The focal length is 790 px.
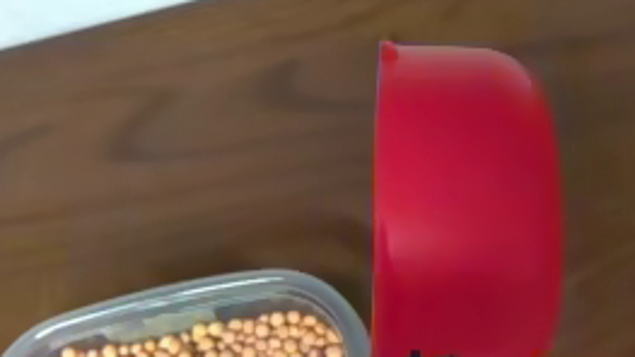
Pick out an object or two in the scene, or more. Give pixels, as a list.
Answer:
- red scoop (467,218)

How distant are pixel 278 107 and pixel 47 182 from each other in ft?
0.450

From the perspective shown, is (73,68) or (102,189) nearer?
(102,189)

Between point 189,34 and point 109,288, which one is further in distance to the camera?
point 189,34

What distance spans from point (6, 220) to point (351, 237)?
192 mm

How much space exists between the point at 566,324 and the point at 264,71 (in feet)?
0.738

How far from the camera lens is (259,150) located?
44.7 centimetres

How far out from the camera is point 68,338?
339mm

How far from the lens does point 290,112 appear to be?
45.6 centimetres

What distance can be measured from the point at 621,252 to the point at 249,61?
0.784 feet

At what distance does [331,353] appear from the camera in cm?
33.5

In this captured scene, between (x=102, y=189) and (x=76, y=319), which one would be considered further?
(x=102, y=189)

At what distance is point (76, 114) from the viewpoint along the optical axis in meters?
0.473

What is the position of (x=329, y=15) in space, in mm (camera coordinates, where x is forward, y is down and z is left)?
(486, -101, -8)

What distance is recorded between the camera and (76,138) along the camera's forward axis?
0.465 m

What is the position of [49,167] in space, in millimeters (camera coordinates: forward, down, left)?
(458, -6, 152)

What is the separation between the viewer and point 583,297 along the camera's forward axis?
383 millimetres

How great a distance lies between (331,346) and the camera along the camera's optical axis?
1.104ft
